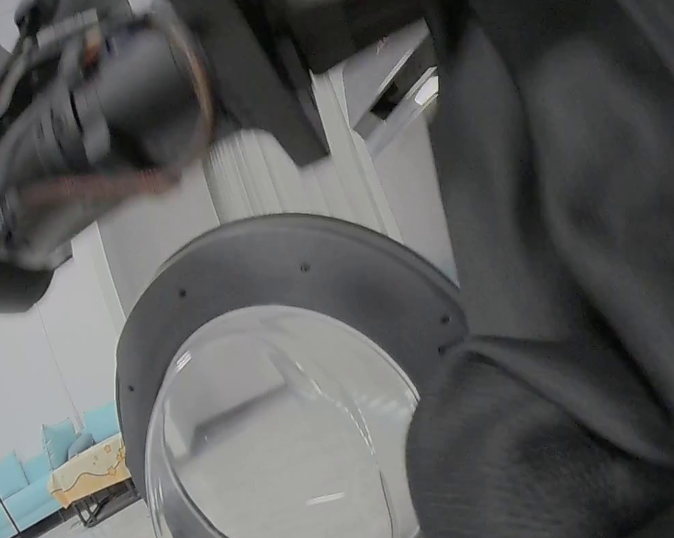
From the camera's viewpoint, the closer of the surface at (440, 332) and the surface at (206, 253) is the surface at (440, 332).
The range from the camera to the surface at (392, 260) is 30.8 centimetres.
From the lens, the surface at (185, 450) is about 35.6 centimetres away.
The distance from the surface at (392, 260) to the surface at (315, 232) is 7.2 centimetres.
